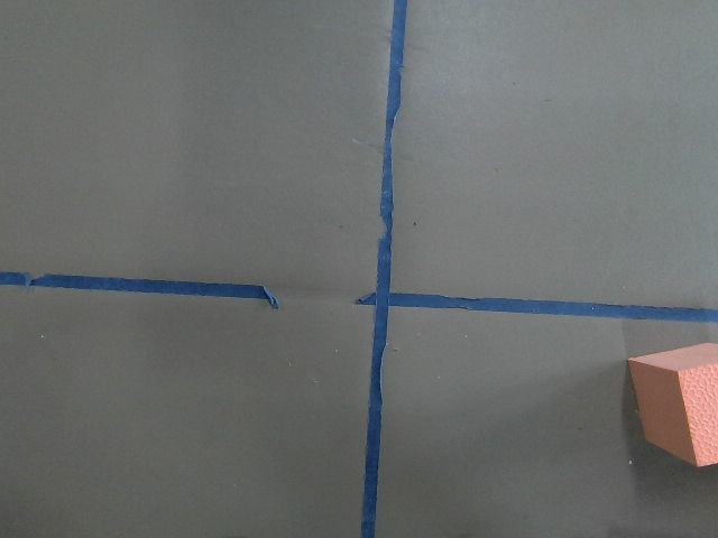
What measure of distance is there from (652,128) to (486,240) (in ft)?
0.492

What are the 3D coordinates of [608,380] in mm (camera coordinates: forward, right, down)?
(380, 182, 83)

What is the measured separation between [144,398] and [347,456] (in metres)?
0.157

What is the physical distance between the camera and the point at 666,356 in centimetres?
36.3

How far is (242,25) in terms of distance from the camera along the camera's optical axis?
0.396m

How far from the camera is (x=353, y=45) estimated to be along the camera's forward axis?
1.291 feet

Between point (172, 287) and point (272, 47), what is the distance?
0.647ft

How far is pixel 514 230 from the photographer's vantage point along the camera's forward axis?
15.19 inches

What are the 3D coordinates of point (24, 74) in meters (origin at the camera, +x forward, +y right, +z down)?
(0.398, -0.259, -0.149)

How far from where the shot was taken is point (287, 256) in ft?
1.275

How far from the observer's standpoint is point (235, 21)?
0.396 meters

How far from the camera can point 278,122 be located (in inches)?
15.46

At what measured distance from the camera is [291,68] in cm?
39.4

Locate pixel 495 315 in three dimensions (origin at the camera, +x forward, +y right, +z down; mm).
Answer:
(384, 100, 36)

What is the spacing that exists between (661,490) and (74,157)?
1.646 ft

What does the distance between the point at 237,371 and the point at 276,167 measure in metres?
0.156

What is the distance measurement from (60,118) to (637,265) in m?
0.449

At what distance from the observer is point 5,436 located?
1.272 feet
